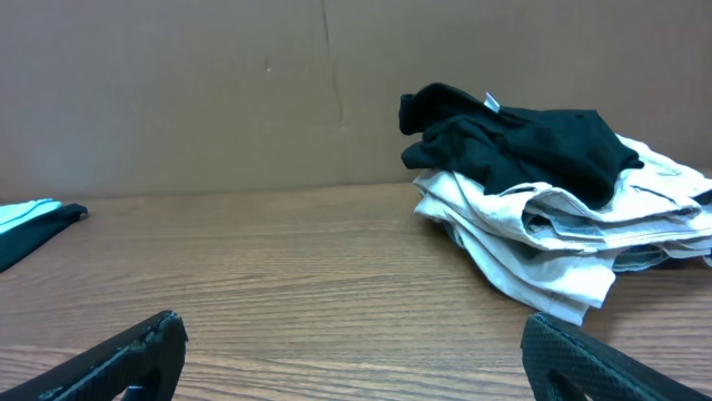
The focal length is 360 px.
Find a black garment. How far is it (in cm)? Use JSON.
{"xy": [513, 146], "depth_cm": 33.8}
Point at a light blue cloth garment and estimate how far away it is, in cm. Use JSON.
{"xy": [18, 213], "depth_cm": 68.2}
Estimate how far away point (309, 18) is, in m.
0.51
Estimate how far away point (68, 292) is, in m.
0.46
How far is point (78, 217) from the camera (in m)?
0.66
